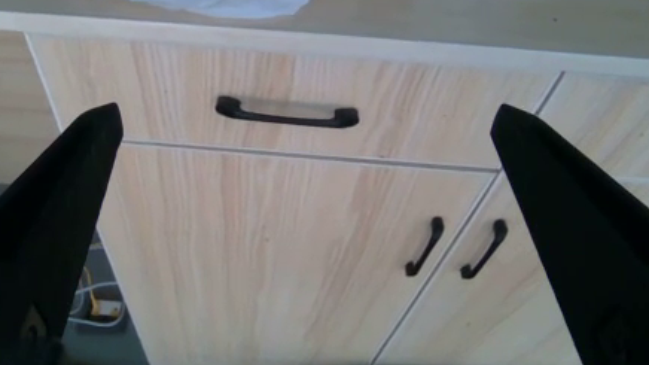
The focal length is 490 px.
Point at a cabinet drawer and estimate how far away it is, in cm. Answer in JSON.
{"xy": [264, 243], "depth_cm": 63.3}
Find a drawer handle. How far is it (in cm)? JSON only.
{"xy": [231, 109], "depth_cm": 44.3}
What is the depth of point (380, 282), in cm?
69.8
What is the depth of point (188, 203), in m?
0.576
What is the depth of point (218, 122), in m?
0.474
